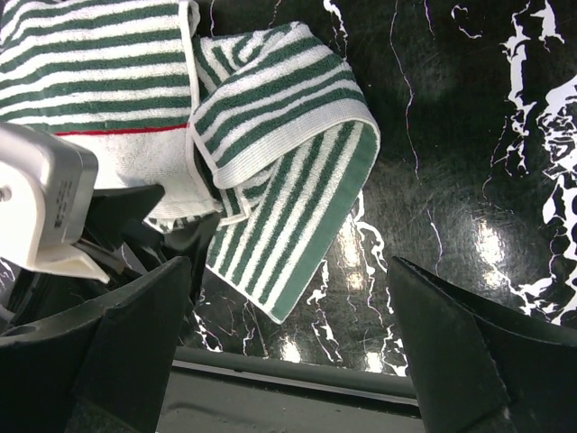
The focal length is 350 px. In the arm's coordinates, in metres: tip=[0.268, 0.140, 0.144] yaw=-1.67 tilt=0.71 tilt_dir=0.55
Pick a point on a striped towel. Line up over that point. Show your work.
Striped towel: pixel (106, 74)
Going straight down, the gripper lands at: (372, 194)
Offset right in the image: about -0.210 m
Offset up in the image: about 0.088 m
Image right, in the arm's axes = (cos(yaw), sin(yaw)) = (cos(-1.67), sin(-1.67)) = (-0.099, -0.995)
Image up, in the arm's axes = (-sin(yaw), cos(yaw)) = (0.995, -0.099)
Move = offset right * image right + offset up * image up = -0.210 * (-0.099, -0.995) + 0.088 * (0.995, -0.099) = (0.108, 0.200) m
Target = tip + move = (0.268, 0.140) + (0.108, 0.200) = (0.376, 0.340) m
Length of the move = sqrt(0.108^2 + 0.200^2) = 0.227 m
Lined up before moving (within 0.02 m)? 0.227 >= 0.02, so no
